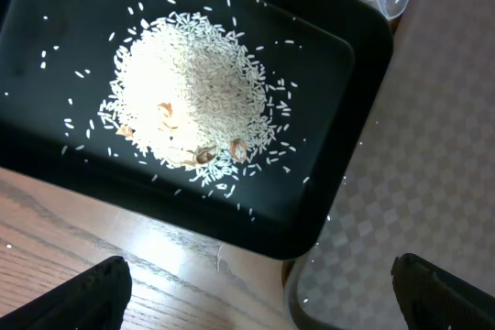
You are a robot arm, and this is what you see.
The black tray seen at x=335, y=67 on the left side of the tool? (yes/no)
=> No.
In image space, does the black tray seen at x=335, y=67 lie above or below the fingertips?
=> In the picture, the black tray seen at x=335, y=67 is above the fingertips.
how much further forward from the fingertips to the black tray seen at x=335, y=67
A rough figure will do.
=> Something like 0.18 meters.
